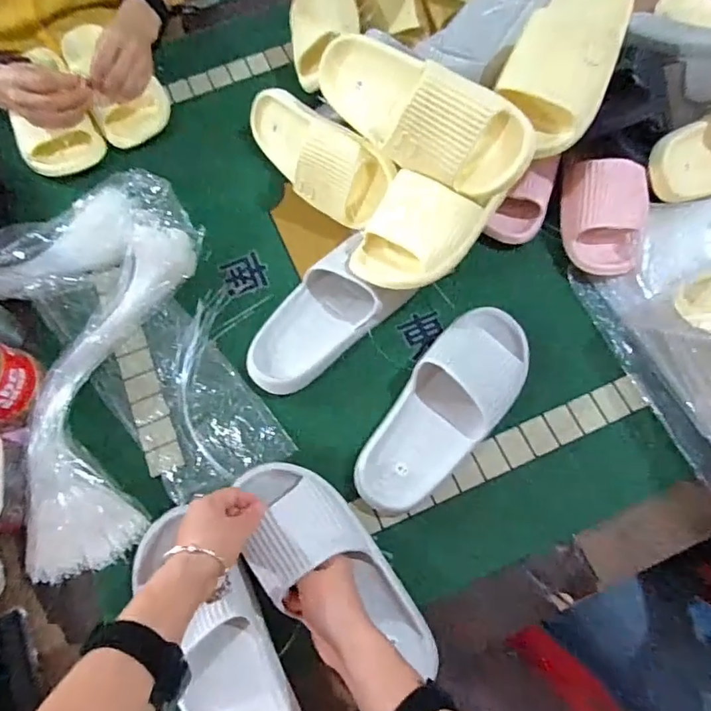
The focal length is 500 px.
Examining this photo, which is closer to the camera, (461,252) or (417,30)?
(461,252)

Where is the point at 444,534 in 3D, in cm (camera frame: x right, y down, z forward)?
(9.4, 19.1, 53.2)

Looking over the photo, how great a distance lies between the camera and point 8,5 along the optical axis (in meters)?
0.766

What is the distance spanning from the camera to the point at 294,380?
0.562m

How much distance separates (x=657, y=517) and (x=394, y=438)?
288 mm

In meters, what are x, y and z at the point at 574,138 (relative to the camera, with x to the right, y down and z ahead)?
(0.236, -0.233, 0.536)

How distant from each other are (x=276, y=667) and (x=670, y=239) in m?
0.642

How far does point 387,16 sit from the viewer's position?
70.8 cm

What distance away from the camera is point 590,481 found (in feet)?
1.773

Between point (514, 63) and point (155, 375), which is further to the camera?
point (155, 375)

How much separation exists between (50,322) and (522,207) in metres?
0.570

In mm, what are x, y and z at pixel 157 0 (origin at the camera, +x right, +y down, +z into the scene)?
(-285, -511, 718)

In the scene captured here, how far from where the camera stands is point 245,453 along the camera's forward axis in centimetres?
55.4

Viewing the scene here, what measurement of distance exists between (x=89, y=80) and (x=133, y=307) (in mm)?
320

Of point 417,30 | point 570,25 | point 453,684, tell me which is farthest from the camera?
point 453,684

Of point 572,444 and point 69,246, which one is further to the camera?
point 69,246

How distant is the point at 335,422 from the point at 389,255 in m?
0.201

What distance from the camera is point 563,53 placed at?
0.512 meters

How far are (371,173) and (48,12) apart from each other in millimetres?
609

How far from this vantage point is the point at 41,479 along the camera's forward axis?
0.509 metres

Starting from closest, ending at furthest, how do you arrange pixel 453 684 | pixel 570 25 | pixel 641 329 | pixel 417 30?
pixel 570 25 < pixel 641 329 < pixel 417 30 < pixel 453 684

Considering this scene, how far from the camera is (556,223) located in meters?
0.630

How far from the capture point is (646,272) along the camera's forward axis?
22.77 inches
